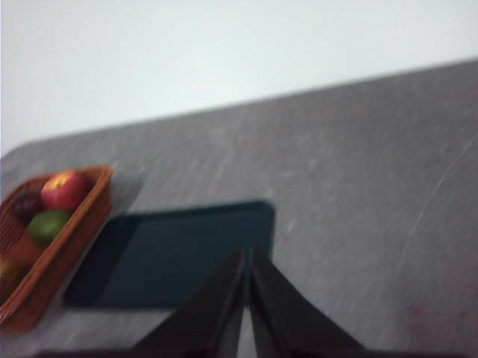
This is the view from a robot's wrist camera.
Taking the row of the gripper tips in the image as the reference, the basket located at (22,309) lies below it.
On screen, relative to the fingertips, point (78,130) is higher.
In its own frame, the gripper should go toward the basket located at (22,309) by 253 millimetres to the left and 206 millimetres down.
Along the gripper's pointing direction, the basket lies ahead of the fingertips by 199 millimetres.
